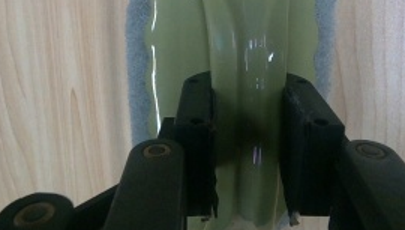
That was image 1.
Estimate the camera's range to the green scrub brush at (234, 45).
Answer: The green scrub brush at (234, 45) sits 9.4cm from the camera.
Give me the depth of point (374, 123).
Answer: The camera sees point (374, 123) at a depth of 15.8cm.
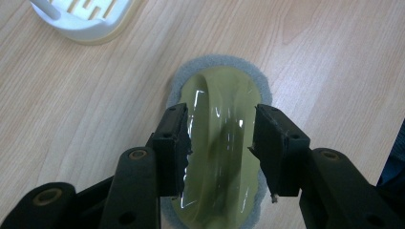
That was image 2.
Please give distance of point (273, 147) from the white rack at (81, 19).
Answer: Measured in 3D, the distance from point (273, 147) to the white rack at (81, 19) is 15.9cm.
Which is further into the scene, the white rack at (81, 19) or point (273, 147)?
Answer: Of the white rack at (81, 19) and point (273, 147), the one with the larger depth is the white rack at (81, 19).
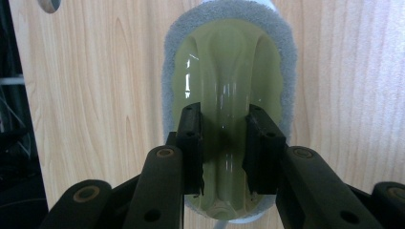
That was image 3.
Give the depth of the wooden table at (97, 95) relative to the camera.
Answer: The camera's distance to the wooden table at (97, 95) comes out to 23.1cm.
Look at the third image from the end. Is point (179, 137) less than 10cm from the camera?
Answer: Yes.
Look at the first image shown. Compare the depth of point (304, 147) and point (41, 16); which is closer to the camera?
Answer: Between point (304, 147) and point (41, 16), the lens is nearest to point (304, 147).
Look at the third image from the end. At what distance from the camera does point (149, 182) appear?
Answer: In camera coordinates, point (149, 182) has a depth of 6.5cm.
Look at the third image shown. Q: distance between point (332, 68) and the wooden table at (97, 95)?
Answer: From point (332, 68) to the wooden table at (97, 95) it is 22.5cm.
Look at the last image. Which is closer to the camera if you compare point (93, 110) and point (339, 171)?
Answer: Of point (93, 110) and point (339, 171), the lower depth value goes to point (339, 171).
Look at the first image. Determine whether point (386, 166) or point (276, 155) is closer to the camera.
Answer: Between point (386, 166) and point (276, 155), the one closer to the camera is point (386, 166).
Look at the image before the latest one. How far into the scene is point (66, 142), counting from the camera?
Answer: Point (66, 142) has a depth from the camera of 16.8cm.
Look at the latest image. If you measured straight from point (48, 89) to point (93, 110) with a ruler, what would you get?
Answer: The estimated distance from point (93, 110) to point (48, 89) is 8.4cm.
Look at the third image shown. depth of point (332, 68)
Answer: Seen from the camera, point (332, 68) lies at a depth of 13.6cm.
